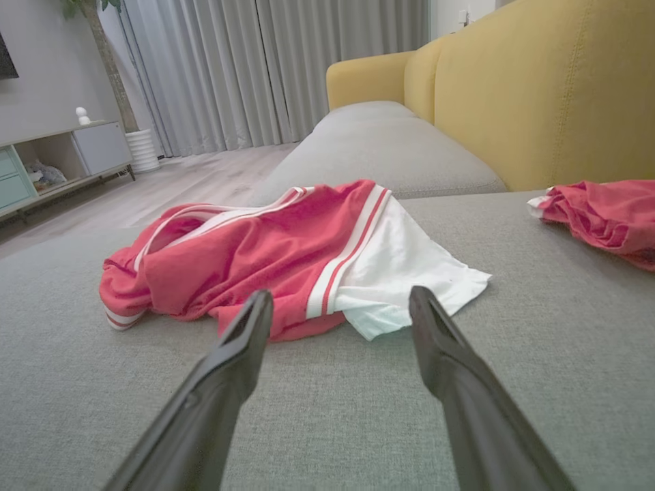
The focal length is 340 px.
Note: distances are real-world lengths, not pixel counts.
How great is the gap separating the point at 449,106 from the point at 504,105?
57.2 cm

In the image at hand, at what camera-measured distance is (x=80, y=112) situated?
2747 mm

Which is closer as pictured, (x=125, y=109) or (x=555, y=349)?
(x=555, y=349)

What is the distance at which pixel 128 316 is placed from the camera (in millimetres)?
271

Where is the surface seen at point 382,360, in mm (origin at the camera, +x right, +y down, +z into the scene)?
(36, 75, 213)

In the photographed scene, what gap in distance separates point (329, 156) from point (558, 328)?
73.9 centimetres

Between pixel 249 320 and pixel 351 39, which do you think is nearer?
pixel 249 320

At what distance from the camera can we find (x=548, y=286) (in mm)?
254

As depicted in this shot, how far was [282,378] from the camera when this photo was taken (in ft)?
0.697

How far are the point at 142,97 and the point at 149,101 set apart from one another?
80 mm

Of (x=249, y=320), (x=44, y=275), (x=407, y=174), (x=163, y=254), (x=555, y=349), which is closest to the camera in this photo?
(x=249, y=320)

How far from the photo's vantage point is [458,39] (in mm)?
1206

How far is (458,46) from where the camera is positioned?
1162 mm

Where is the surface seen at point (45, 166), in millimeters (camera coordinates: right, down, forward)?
(-1973, -552, 2392)

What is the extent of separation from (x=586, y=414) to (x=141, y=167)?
12.274 feet

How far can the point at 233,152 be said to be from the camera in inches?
147.72

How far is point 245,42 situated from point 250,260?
390.4cm

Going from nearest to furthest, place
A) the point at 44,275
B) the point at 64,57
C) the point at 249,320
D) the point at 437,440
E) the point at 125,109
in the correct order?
the point at 249,320 < the point at 437,440 < the point at 44,275 < the point at 64,57 < the point at 125,109

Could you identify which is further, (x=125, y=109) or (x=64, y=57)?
(x=125, y=109)

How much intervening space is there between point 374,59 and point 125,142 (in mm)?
2171

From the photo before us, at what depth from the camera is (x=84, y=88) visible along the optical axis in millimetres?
3006

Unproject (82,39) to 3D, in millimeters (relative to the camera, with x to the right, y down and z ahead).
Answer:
(-2134, -1791, 3024)

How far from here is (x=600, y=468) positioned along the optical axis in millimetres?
143
